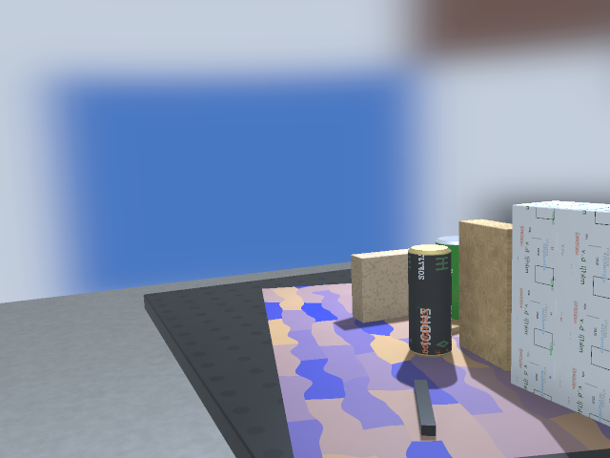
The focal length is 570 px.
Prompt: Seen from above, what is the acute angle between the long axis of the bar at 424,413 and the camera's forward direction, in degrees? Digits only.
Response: 8

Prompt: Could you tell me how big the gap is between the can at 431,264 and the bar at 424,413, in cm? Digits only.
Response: 9.2

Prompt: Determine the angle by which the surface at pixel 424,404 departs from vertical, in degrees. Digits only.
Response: 90

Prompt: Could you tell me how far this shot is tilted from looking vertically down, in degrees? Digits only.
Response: 83

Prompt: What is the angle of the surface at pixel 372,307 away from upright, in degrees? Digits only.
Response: 0

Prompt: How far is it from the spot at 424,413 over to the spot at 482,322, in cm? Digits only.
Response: 19.7

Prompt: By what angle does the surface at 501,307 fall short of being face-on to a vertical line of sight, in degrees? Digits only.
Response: 90

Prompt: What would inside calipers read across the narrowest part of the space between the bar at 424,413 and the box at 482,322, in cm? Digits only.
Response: 10.6

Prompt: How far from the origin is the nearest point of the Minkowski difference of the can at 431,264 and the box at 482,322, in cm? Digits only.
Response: 1.8

